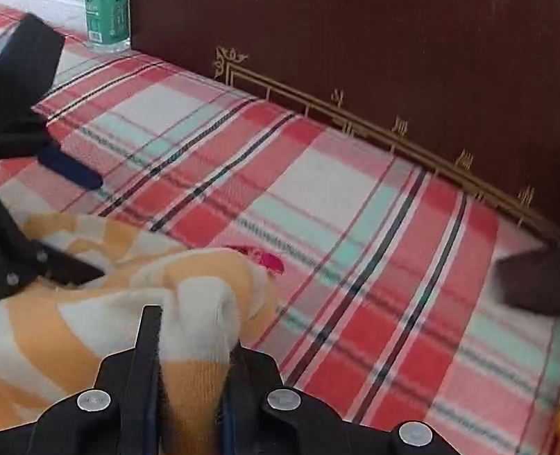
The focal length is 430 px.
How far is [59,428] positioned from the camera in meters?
0.06

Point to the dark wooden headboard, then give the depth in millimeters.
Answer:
(429, 26), 347 millimeters

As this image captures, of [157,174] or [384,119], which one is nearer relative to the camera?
[157,174]

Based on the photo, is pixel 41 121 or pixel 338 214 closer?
pixel 41 121

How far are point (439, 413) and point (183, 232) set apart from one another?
23.1 cm

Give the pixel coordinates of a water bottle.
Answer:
(106, 2)

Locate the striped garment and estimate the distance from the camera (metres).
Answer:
(193,345), 0.097 metres

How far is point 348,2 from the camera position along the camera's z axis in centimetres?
37.3

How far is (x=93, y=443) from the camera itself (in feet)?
0.22

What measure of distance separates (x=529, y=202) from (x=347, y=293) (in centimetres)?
23.3

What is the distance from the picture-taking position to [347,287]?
311 mm

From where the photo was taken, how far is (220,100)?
45.4 centimetres

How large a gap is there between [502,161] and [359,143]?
152 millimetres

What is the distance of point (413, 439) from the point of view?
0.238 feet

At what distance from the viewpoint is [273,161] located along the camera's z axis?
1.288 feet

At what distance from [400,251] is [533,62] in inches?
8.25

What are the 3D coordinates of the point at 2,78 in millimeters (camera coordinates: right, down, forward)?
(-115, -64, 145)

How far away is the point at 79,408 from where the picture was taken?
0.07m

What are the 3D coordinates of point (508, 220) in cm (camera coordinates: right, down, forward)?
(23.1, -0.4, 38.4)

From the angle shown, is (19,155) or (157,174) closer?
(19,155)
